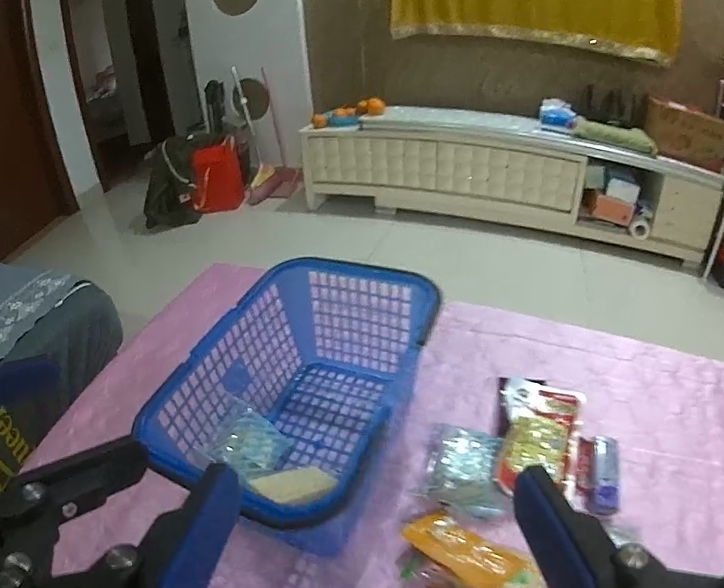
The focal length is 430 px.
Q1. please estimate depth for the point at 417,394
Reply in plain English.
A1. From the viewpoint of this photo, the point at 417,394 is 0.43 meters away.

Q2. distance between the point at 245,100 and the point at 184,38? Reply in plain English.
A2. The point at 184,38 lies at a distance from the point at 245,100 of about 1.41 meters.

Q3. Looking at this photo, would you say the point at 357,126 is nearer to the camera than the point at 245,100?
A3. yep

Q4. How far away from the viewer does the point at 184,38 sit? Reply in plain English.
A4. The picture puts the point at 184,38 at a depth of 2.62 meters.

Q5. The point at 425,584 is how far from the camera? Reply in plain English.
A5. The distance between the lens and the point at 425,584 is 0.27 meters.

